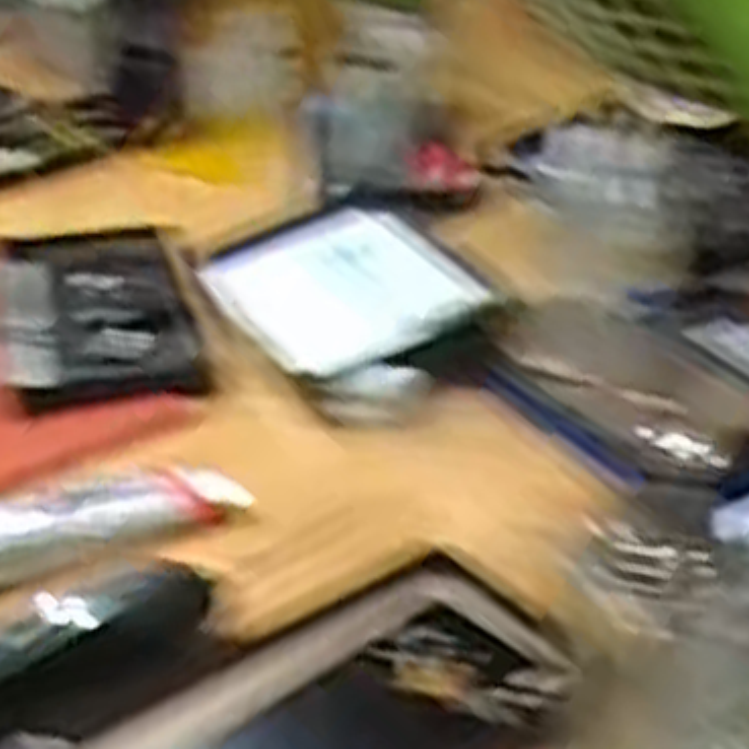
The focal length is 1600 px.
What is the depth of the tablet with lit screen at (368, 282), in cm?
77.8
